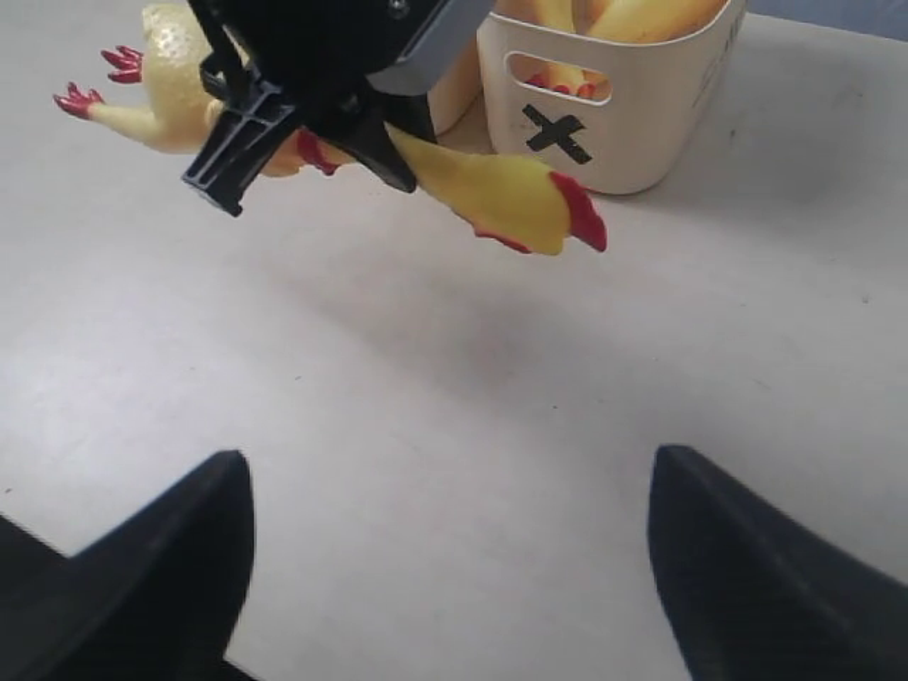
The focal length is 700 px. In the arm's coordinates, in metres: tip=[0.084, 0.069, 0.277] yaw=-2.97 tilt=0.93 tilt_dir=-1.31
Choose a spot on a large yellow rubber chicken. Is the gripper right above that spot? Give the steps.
Large yellow rubber chicken: at (515, 202)
Where the gripper would land: (499, 678)
Error right in the picture ≈ 0.017 m
Error up in the picture ≈ 0.168 m
Picture right, in the arm's axes = (cos(yaw), sin(yaw)) = (cos(-2.97), sin(-2.97)) = (-0.985, -0.171)
Picture up, in the arm's axes = (-sin(yaw), cos(yaw)) = (0.171, -0.985)
Move = error right × picture right + error up × picture up = 0.017 × (-0.985, -0.171) + 0.168 × (0.171, -0.985) = (0.012, -0.168) m
New position = tip + move = (0.084, 0.069) + (0.012, -0.168) = (0.096, -0.099) m
Distance to move = √(0.012² + (-0.168)²) = 0.168 m
Lined up (within 0.02 m)? 0.168 ≥ 0.02, so no
